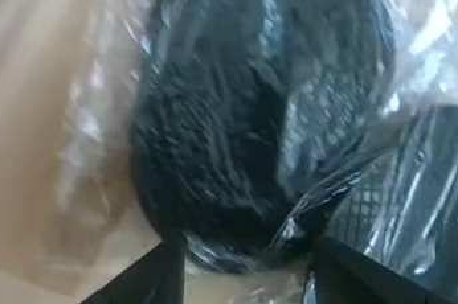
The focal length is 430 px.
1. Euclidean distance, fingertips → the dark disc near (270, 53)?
54 millimeters
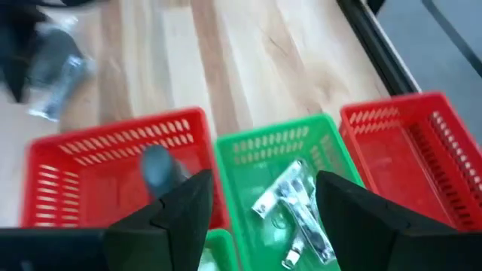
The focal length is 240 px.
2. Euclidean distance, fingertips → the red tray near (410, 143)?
250 millimeters
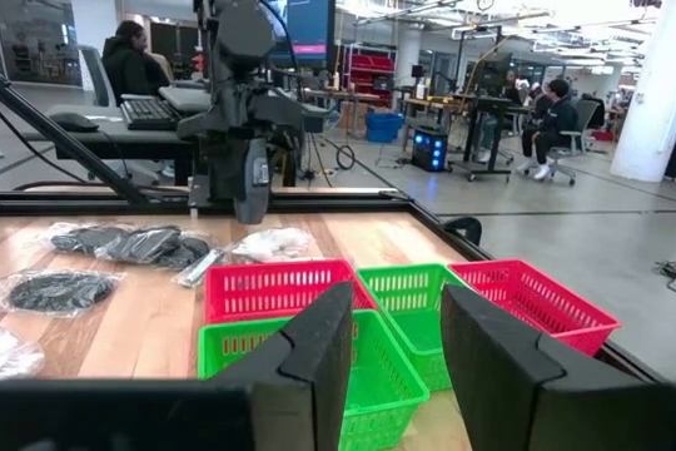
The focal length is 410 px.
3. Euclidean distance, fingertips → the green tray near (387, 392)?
259 millimeters
